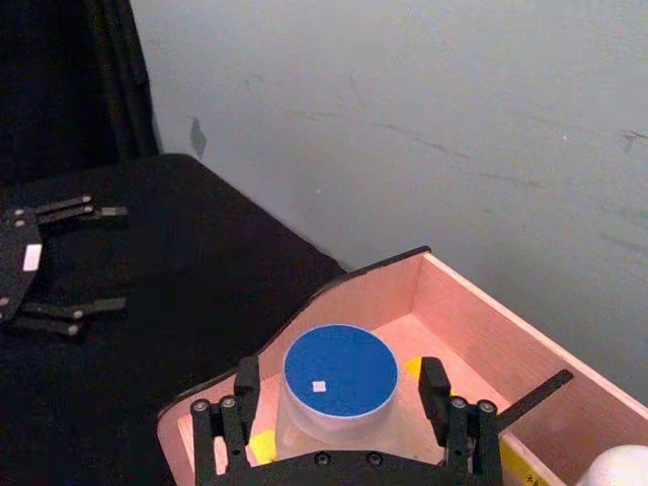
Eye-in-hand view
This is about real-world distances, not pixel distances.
Report the point-to-point distance between the point at x=535, y=243 and the point at x=349, y=402. Answer: 19.9cm
From where the camera sits, does the point at x=22, y=448 lie nearer than the point at x=35, y=366? Answer: yes
From the camera, how far is the point at x=308, y=123? Answer: 43.9cm
What's the camera's distance to the point at x=373, y=395? Answer: 15.3cm
Which is at a greater distance from the camera, the point at x=349, y=402 or the point at x=535, y=243? Answer: the point at x=535, y=243
Tell me if the point at x=112, y=69 is beyond 40cm from the camera. Answer: yes
